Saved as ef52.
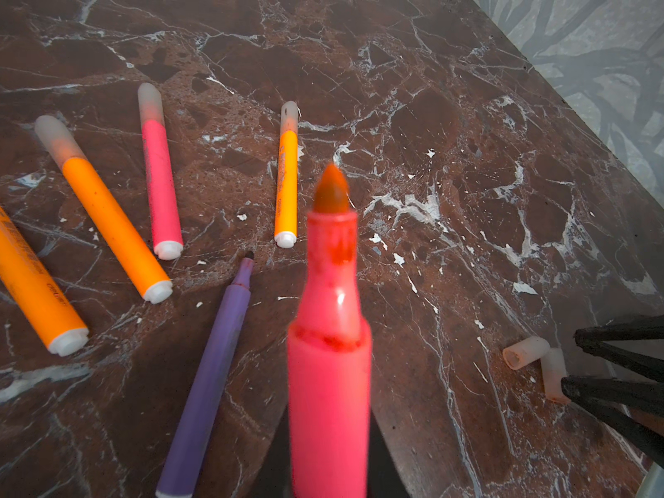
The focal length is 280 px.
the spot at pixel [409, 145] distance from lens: 0.30 meters
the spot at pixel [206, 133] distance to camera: 0.22 meters
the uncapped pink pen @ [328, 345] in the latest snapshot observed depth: 0.04 meters
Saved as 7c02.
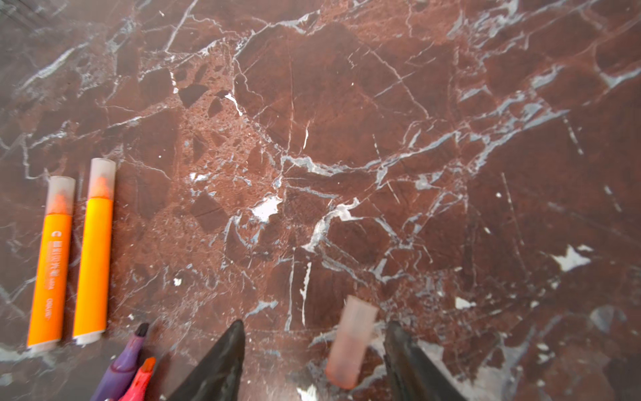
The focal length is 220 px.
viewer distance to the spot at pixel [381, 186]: 0.13 meters
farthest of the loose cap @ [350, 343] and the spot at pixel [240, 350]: the loose cap @ [350, 343]
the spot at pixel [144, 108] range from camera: 0.21 meters
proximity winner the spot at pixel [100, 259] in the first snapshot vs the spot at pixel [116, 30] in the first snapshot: the spot at pixel [100, 259] in the first snapshot
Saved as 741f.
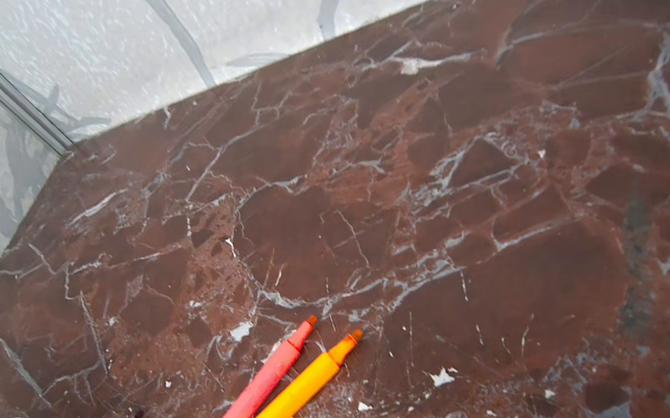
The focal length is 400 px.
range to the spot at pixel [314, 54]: 0.53 meters
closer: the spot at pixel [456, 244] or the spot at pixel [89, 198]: the spot at pixel [456, 244]
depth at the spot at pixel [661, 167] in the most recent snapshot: 0.28 meters
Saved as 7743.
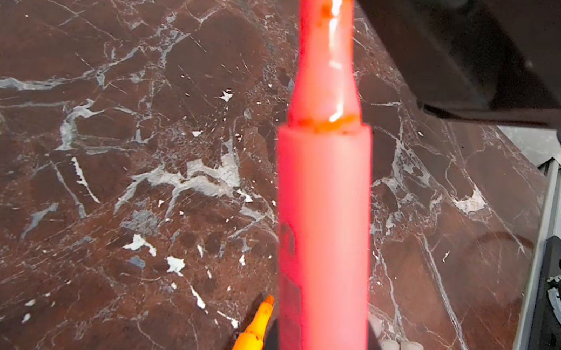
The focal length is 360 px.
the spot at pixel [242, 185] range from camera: 0.27 meters
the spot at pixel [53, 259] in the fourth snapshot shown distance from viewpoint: 0.20 meters
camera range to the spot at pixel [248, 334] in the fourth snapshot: 0.21 meters
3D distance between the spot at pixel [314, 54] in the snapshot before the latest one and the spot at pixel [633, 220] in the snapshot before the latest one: 0.38 meters
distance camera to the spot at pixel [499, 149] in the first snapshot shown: 0.36 meters
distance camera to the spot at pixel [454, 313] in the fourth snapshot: 0.30 meters
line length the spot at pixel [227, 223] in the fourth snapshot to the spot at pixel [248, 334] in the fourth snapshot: 0.07 meters
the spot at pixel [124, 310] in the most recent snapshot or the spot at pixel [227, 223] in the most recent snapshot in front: the spot at pixel [124, 310] in the most recent snapshot
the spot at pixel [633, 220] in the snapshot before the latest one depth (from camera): 0.27 meters
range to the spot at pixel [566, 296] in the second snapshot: 0.10 meters
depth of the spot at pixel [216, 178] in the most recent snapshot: 0.27 meters
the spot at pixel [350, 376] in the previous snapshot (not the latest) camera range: 0.27 meters
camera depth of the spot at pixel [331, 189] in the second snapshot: 0.14 meters
